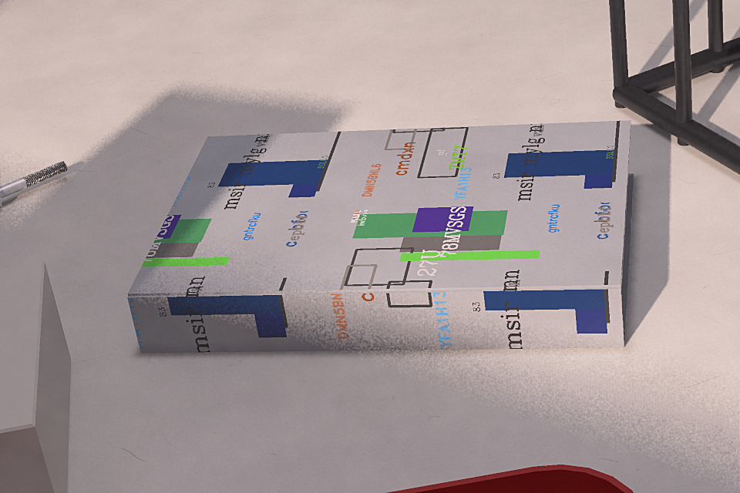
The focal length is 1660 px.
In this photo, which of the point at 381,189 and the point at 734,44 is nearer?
the point at 381,189

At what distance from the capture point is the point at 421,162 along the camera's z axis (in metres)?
0.648

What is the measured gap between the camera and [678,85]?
671 mm

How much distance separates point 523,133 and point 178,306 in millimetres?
160

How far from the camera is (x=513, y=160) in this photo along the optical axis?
2.099 feet

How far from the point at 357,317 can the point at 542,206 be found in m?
0.083

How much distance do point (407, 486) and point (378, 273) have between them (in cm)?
9.1

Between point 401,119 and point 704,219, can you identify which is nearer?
point 704,219

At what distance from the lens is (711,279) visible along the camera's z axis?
1.962ft

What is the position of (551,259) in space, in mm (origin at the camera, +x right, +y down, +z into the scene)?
(63, 5, 576)

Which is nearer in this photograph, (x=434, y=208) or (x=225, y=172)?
(x=434, y=208)

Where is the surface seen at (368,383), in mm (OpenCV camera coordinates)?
(-1, 47, 570)

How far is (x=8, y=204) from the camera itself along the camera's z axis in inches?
28.21

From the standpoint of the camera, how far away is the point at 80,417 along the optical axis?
575 mm

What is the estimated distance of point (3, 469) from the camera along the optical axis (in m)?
0.506

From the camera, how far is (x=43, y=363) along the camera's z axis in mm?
539

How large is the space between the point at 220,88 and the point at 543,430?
315 mm

